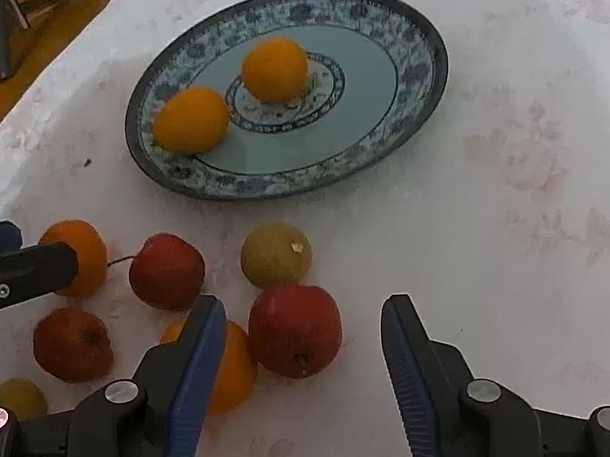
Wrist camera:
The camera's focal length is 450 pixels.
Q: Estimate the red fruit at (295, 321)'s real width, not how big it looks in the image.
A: 3 cm
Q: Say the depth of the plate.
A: 24 cm
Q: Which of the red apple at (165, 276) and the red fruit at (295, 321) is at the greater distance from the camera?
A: The red apple
